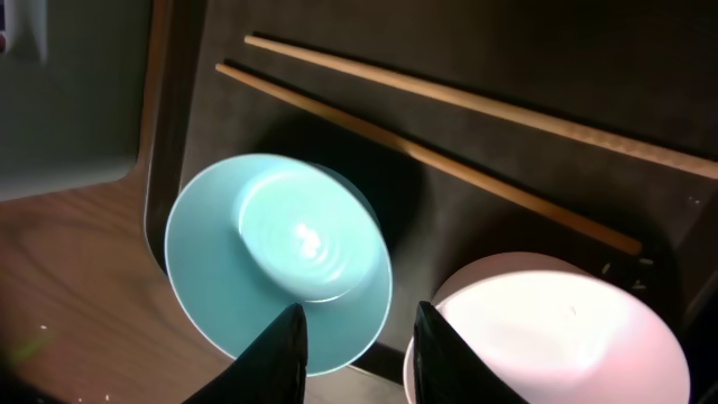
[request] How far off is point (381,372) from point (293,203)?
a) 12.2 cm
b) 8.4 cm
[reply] a)
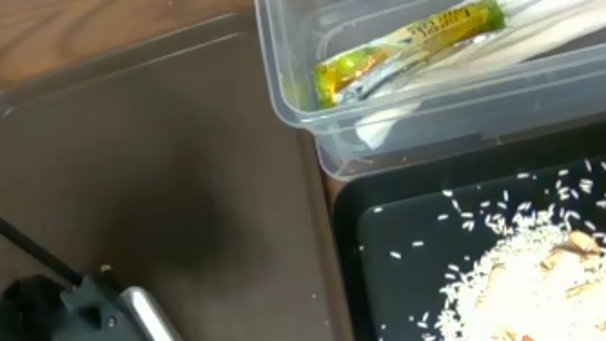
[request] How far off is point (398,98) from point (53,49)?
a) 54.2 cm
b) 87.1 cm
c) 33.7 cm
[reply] c)
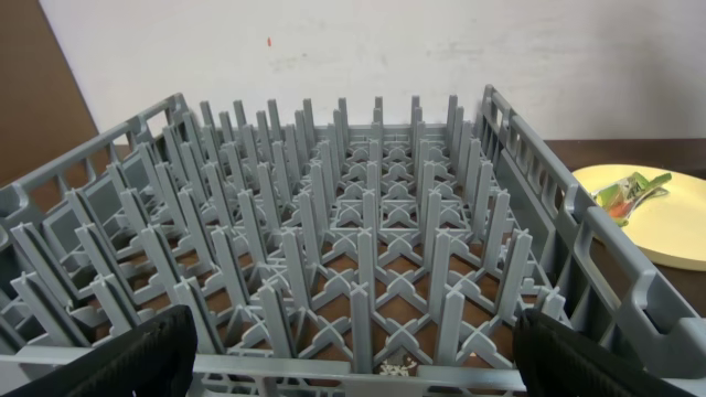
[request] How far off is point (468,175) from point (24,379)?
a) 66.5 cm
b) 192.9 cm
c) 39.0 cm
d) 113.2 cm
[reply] c)
